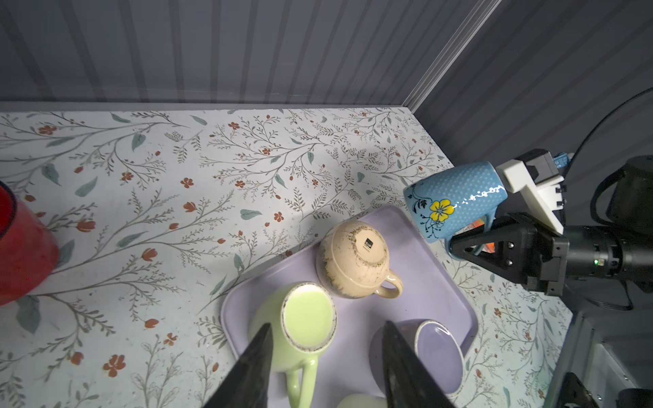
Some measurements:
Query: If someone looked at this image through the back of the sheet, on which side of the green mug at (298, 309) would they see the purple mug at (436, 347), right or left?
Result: left
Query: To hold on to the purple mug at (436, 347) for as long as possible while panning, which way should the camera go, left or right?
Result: right
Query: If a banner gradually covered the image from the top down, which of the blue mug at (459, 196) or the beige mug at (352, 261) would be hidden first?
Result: the blue mug
